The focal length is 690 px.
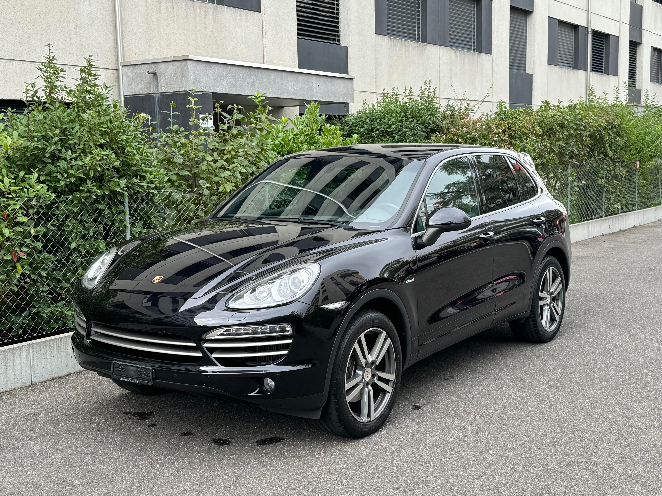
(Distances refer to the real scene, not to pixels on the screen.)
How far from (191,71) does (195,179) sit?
4653mm

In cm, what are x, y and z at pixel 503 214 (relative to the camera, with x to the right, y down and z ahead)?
(139, -27, 558)

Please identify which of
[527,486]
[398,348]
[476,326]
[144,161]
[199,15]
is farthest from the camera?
[199,15]

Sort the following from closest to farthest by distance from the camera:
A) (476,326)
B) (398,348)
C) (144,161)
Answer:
(398,348)
(476,326)
(144,161)

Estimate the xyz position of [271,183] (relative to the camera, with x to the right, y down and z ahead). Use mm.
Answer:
(-464, -509, 5398)

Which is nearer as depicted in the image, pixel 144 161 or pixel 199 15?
pixel 144 161

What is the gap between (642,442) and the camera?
13.2 feet

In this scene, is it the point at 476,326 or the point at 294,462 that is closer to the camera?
the point at 294,462

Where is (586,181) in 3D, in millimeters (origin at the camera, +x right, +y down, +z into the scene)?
(5366, -1400, 14492)

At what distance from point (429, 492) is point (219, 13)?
12.2 m

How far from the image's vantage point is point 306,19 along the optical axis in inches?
644

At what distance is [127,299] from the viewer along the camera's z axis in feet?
13.0

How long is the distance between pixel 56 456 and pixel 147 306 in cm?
105

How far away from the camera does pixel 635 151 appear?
16781 millimetres

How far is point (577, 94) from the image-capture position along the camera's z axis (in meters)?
28.4

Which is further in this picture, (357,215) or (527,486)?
(357,215)

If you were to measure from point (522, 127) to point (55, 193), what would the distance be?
9892 millimetres

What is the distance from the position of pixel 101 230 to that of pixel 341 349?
319 centimetres

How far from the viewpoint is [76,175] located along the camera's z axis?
19.1 feet

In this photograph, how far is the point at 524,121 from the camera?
13500 millimetres

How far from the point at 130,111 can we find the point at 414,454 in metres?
9.85

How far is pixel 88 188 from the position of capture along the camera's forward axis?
5.94m

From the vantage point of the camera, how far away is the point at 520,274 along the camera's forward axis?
5742 mm
